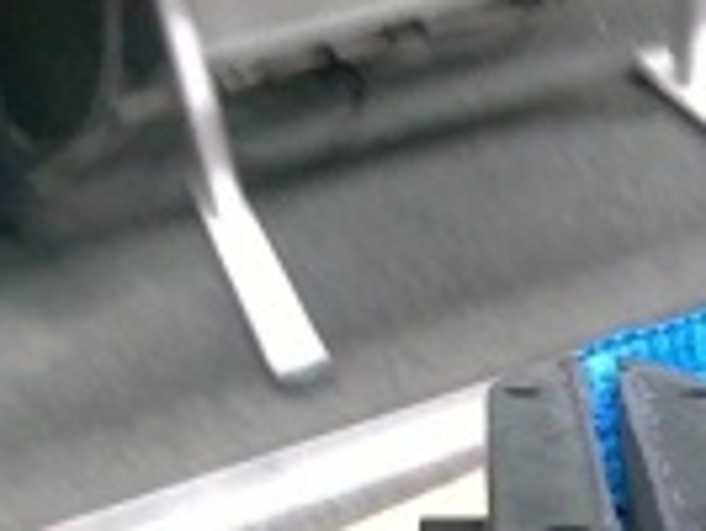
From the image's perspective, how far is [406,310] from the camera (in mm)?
1487

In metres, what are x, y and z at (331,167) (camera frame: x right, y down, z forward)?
(-0.027, -0.145, 1.786)

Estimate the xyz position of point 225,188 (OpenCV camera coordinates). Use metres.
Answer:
(-0.167, -0.100, 1.605)

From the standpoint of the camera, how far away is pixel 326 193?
1.728 m

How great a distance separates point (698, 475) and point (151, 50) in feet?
6.040

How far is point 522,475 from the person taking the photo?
0.091 metres

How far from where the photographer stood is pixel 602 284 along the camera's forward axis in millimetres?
1472

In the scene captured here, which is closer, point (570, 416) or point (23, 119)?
point (570, 416)

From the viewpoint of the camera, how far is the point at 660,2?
207.2 centimetres

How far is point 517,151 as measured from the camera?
5.740 ft

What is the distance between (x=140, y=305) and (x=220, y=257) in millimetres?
130

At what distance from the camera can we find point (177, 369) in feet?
4.813

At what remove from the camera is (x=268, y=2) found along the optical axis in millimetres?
1545

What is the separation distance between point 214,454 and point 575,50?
3.326 feet

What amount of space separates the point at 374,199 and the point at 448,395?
0.438 metres

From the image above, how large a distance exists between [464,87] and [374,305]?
557 millimetres

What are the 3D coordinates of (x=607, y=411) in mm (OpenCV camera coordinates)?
(26, 15, 116)

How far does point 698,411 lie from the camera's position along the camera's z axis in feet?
0.339

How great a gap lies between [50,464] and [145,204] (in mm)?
527
